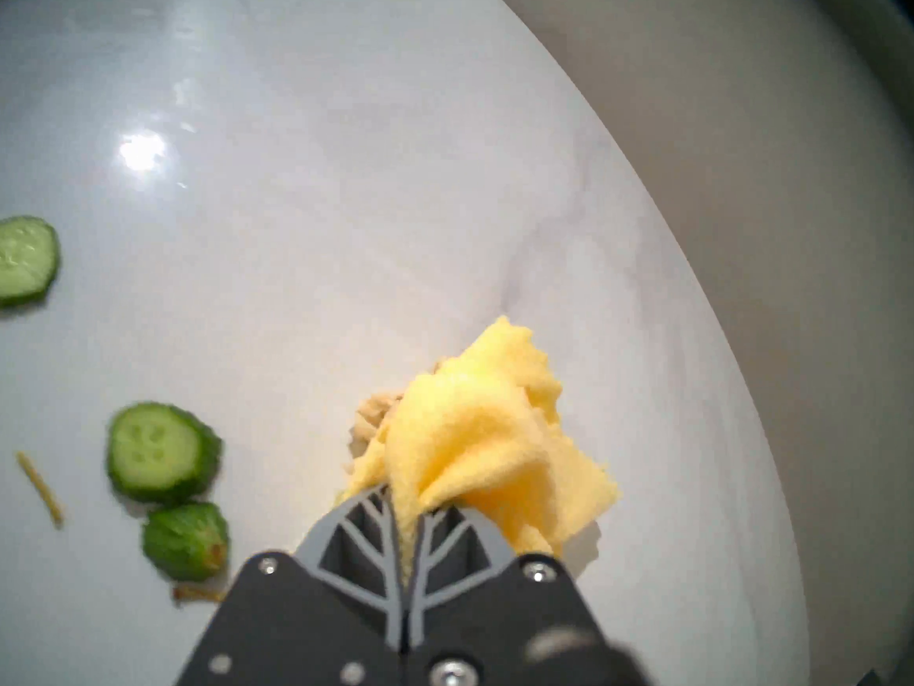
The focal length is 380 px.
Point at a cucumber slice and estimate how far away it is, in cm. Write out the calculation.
Location: (164, 453)
Edge pixels: (160, 503), (168, 405)
Size in the image = sqrt((168 - 160)^2 + (503 - 405)^2) = 98 px
Actual size ≈ 2.5 cm
Distance from the camera = focal length * actual size / size in the image = 380 * 2.5 / 98 = 9.7 cm
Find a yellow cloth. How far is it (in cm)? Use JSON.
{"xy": [473, 434], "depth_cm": 10.0}
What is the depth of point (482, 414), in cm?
10.2
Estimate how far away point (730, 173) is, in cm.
54.4
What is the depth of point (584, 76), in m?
0.666
